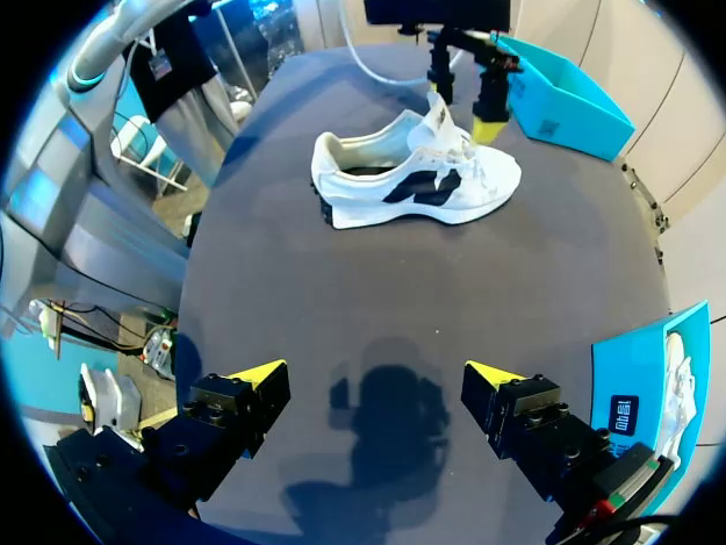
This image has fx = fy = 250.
Seen from the camera, the point at [206, 143] lies further off than the point at [487, 389] by about 0.82 m.
The camera sees the point at [487, 127] at a depth of 0.18 m.
The point at [422, 474] has a depth from the camera of 0.21 m.
Between the point at [422, 474] and the point at [206, 143], the distance is 1.39 m.
Of the point at [412, 234] and the point at [195, 184], the camera is closer to the point at [412, 234].
The camera is separated from the point at [338, 411] by 0.25 m.
